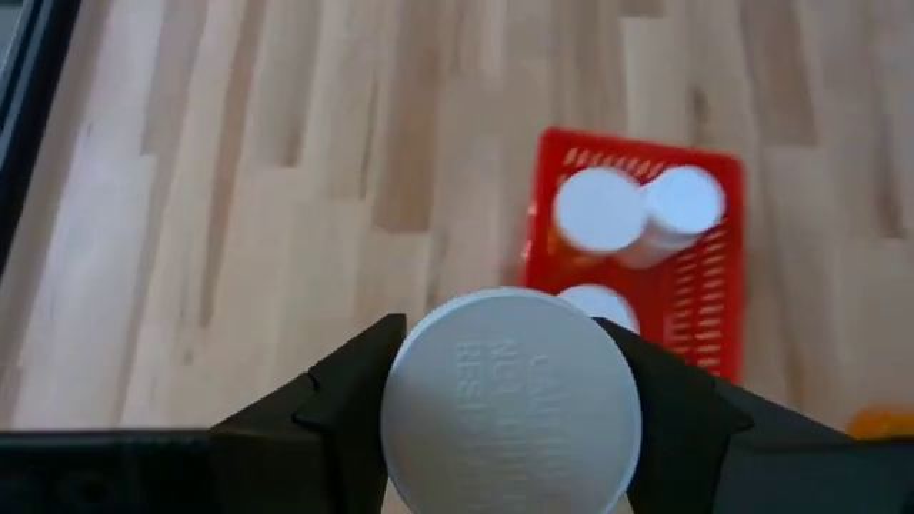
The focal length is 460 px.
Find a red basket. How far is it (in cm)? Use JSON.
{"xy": [683, 294], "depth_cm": 27.4}
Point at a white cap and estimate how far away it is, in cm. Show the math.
Pixel: (511, 407)
Endpoints: (383, 401), (637, 401)
Size in pixels = 637 − 383 = 254 px
True size ≈ 4.3 cm
Depth = focal length × true size / size in pixels = 460 × 4.3 / 254 = 7.8 cm
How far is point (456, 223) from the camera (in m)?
0.304
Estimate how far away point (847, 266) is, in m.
0.294
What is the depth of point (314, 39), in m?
0.340
